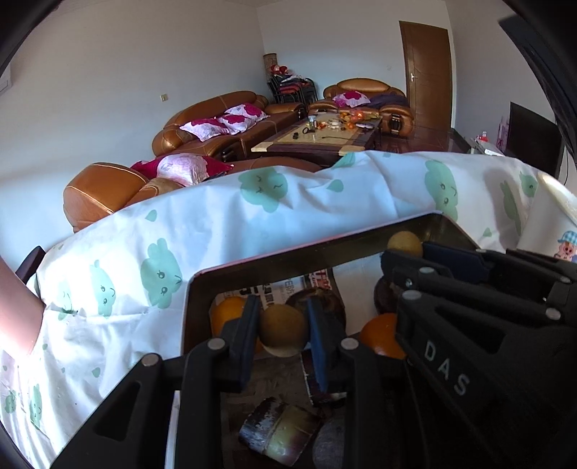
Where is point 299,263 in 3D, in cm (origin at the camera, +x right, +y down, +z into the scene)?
(1.2, 1.2, 15.3)

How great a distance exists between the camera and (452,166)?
0.167 m

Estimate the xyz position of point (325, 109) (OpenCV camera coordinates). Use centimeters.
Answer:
(63.8, -202.6, 275.0)

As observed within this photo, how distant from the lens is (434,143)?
242.0cm

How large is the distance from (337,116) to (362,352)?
2.252m

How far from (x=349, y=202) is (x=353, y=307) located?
0.081m

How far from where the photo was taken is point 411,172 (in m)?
0.173

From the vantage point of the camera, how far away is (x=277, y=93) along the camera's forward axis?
3241 millimetres

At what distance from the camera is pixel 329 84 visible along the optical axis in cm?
313.0

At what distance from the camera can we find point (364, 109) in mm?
2372

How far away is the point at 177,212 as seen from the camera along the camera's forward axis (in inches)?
7.09

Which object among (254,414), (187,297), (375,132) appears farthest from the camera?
(375,132)

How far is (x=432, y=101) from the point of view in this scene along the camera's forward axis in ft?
8.370

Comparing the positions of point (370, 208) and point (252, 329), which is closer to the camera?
point (252, 329)

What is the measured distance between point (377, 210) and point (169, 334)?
0.649ft

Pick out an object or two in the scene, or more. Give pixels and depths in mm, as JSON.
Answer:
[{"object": "small yellow-brown fruit", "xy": [283, 332], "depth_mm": 98}, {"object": "dark metal tray", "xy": [325, 249], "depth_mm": 148}]

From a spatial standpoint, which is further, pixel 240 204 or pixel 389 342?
pixel 240 204

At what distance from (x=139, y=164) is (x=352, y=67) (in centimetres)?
367.0
